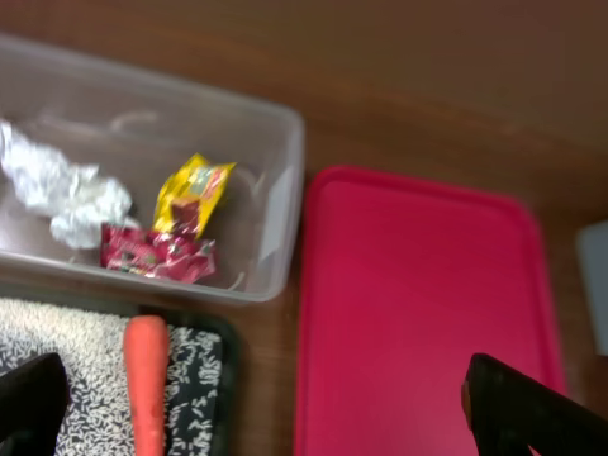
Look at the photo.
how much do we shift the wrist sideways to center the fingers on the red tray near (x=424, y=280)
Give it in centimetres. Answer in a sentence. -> To be in line with the red tray near (x=424, y=280), the fingertips should slide 17.6 cm right.
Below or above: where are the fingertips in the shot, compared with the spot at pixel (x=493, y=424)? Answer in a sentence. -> In the shot, the fingertips are above the spot at pixel (x=493, y=424).
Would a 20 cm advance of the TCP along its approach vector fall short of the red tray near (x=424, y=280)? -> yes
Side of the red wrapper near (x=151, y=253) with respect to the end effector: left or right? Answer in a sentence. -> Measured against the claw, the red wrapper near (x=151, y=253) lies left.
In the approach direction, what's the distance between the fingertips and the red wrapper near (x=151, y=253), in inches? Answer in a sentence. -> The forward offset of the red wrapper near (x=151, y=253) from the gripper's fingertips along the gripper's axis is 10.3 in.
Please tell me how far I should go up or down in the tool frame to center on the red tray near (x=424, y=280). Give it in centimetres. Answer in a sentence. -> The up/down offset of the red tray near (x=424, y=280) from the tool axis, in the tool frame, is 18.4 cm down.
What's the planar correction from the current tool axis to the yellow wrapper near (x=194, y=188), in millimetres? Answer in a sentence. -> To line the gripper up with the yellow wrapper near (x=194, y=188) in its own frame, it should move 73 mm left and 70 mm down.
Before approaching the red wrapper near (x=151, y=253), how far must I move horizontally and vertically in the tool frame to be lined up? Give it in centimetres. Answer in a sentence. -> Aligning the claw with the red wrapper near (x=151, y=253) in the tool frame takes 10.9 cm left and 11.6 cm down.
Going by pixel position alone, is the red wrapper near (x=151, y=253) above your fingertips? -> Yes.
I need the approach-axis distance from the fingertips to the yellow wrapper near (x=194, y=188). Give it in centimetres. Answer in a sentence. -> To be level with the yellow wrapper near (x=194, y=188), the gripper must still advance 31.0 cm.
